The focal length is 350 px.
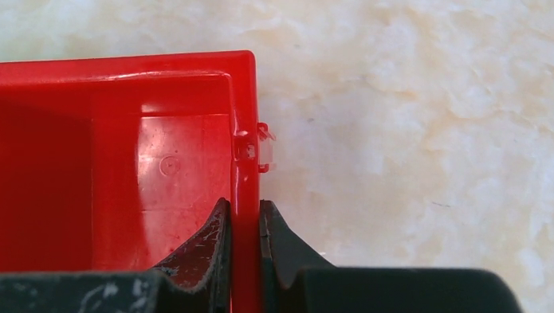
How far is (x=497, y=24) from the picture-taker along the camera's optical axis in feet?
0.82

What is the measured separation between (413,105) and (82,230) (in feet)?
0.72

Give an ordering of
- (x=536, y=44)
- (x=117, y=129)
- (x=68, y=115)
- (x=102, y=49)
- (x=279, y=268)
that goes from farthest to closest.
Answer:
(x=536, y=44) → (x=102, y=49) → (x=117, y=129) → (x=68, y=115) → (x=279, y=268)

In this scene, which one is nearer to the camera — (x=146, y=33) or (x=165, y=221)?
(x=165, y=221)

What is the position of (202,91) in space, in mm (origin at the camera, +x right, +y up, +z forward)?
(-32, 28, 145)

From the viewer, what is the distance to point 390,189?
0.768ft

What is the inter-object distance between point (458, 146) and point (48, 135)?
0.25 metres

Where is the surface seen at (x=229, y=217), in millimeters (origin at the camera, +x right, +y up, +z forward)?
(-17, -22, 123)

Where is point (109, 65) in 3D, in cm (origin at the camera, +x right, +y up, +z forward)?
(-6.4, 3.5, 12.8)

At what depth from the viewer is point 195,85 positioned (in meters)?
0.14

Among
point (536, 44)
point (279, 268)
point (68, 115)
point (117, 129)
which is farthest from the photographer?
point (536, 44)

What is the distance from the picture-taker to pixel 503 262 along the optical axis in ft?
0.78

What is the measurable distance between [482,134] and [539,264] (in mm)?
95

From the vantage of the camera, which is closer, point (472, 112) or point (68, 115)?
point (68, 115)

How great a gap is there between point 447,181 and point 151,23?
0.748 ft

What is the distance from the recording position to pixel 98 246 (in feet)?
0.63

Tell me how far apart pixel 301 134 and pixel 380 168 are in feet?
0.19

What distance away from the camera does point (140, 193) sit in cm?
19.4

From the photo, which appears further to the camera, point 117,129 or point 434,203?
point 434,203

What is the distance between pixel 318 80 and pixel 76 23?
169 millimetres

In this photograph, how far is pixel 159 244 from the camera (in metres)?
0.20

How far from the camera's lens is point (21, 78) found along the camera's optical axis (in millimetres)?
125

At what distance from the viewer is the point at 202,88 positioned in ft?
0.46
